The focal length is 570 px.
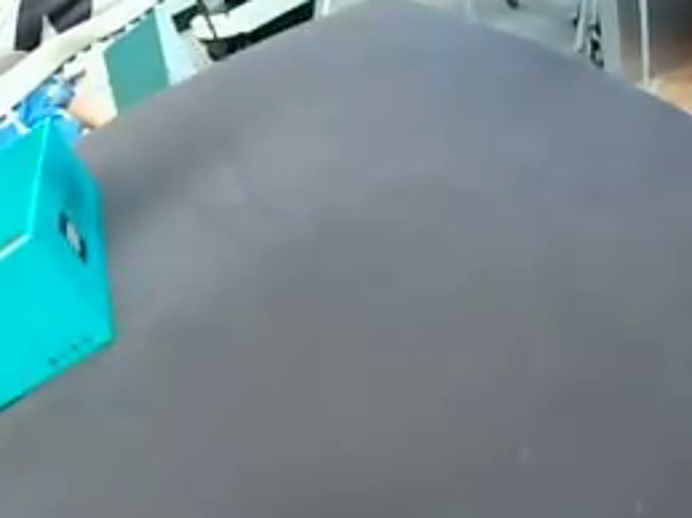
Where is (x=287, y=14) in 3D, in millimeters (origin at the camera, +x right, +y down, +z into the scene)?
(-318, -1427, 3054)

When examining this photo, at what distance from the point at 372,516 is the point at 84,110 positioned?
5.177 feet

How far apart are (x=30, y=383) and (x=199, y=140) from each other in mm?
431

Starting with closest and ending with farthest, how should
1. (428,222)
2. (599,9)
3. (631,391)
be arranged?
(631,391)
(428,222)
(599,9)

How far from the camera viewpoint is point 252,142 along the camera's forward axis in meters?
0.728

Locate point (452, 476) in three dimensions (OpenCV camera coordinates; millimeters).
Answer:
(66, 130, 320)

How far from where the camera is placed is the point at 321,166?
628 millimetres

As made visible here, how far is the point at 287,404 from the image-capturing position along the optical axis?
0.398 metres

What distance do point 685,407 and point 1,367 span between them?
0.572 meters

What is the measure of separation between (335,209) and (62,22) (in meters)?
0.319

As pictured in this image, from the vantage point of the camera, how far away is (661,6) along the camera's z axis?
1.715 metres

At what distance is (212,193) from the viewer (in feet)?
2.162

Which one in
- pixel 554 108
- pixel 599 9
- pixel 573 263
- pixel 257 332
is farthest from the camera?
pixel 599 9

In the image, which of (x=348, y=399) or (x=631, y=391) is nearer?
(x=631, y=391)

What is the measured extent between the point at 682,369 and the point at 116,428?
17.11 inches

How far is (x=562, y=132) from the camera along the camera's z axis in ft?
1.832

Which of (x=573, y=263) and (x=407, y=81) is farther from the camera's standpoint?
(x=407, y=81)

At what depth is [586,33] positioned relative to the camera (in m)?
2.213

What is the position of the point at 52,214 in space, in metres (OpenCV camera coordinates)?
(-0.289, -0.052, 0.508)

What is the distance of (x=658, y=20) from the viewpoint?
5.749 ft

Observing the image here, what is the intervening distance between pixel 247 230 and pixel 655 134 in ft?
1.441

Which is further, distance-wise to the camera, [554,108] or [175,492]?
[554,108]

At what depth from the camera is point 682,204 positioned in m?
0.436
